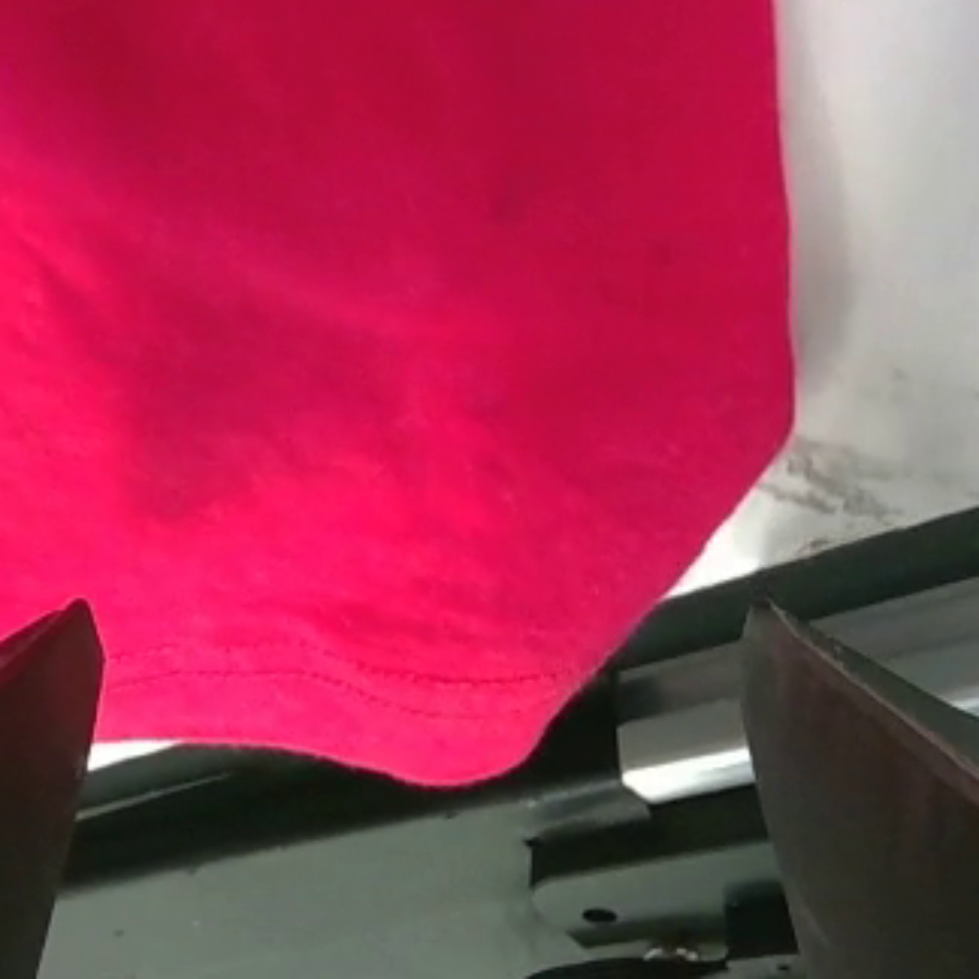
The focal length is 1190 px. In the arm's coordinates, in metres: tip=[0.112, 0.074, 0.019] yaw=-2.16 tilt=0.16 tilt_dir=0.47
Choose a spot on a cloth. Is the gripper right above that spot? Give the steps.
Cloth: at (188, 185)
Spot straight below the gripper: (423, 580)
Error right in the picture ≈ -0.023 m
Error up in the picture ≈ 0.057 m
Picture right, in the arm's axes = (cos(yaw), sin(yaw)) = (cos(-2.16), sin(-2.16)) = (-0.556, -0.831)
Picture up, in the arm's axes = (-sin(yaw), cos(yaw)) = (0.831, -0.556)
Move = error right · picture right + error up · picture up = -0.023 · (-0.556, -0.831) + 0.057 · (0.831, -0.556) = (0.060, -0.013) m
Target = tip + move = (0.112, 0.074) + (0.060, -0.013) = (0.172, 0.061) m
Length of the move = √(0.060² + (-0.013)²) = 0.061 m
Lined up (within 0.02 m)? 0.061 ≥ 0.02, so no
